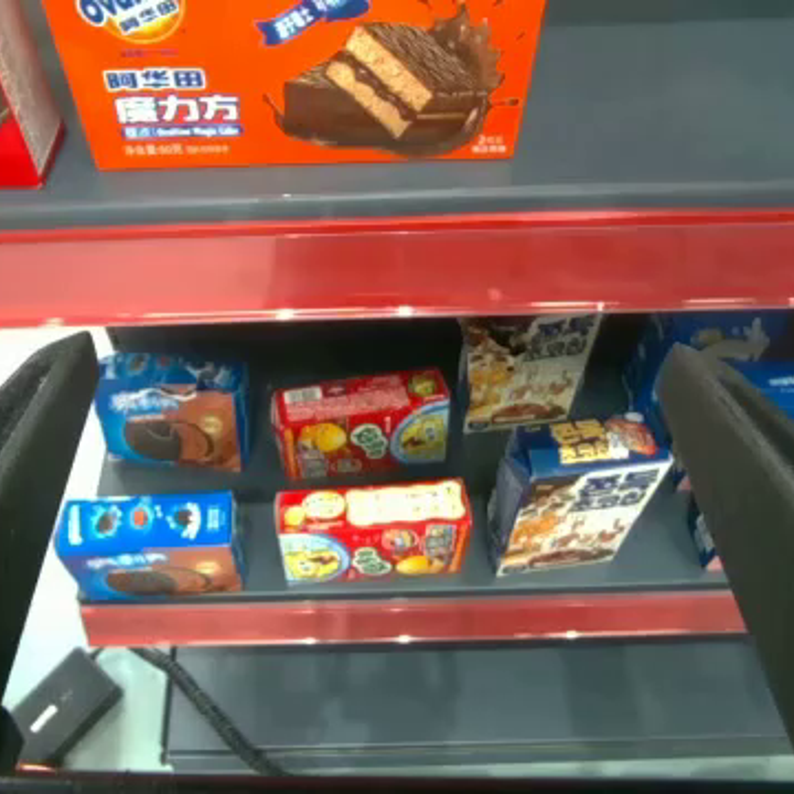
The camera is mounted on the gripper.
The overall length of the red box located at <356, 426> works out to 13 centimeters.
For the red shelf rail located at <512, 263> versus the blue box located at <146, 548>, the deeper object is the blue box.
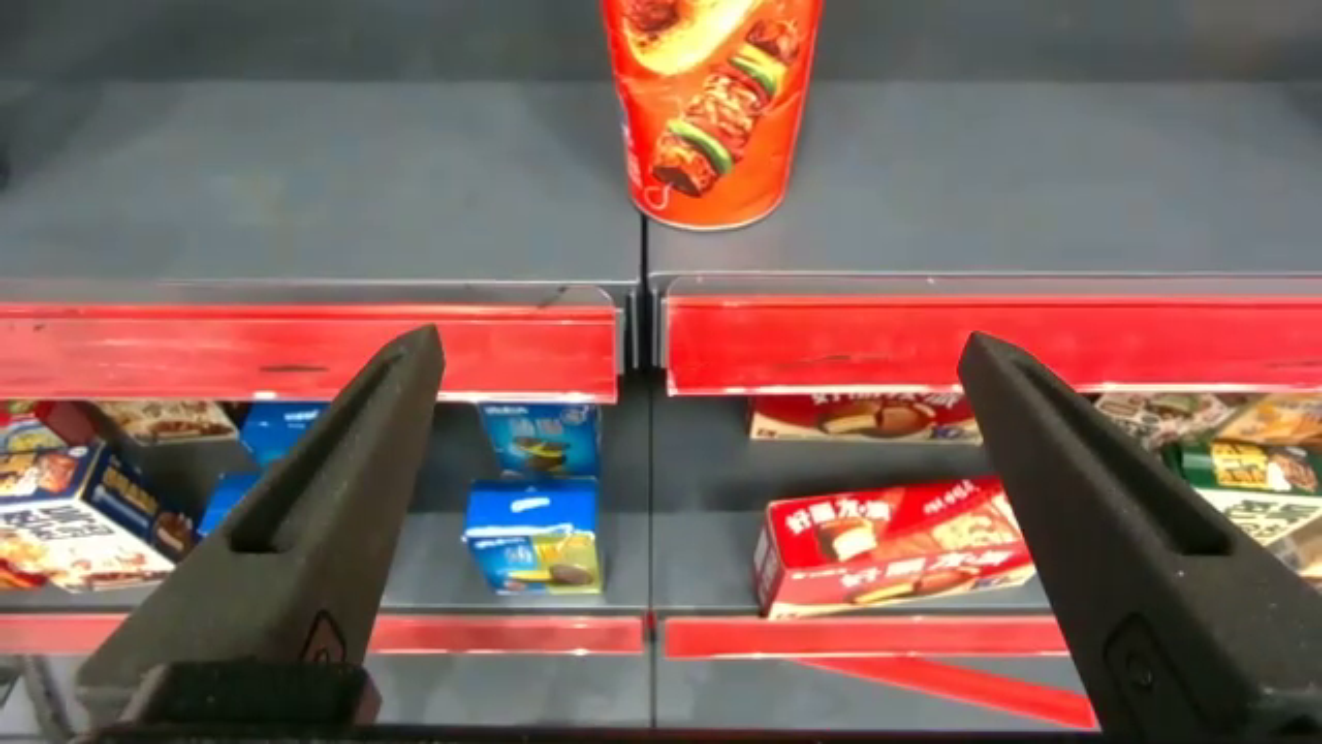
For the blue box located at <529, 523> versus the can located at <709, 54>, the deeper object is the blue box.
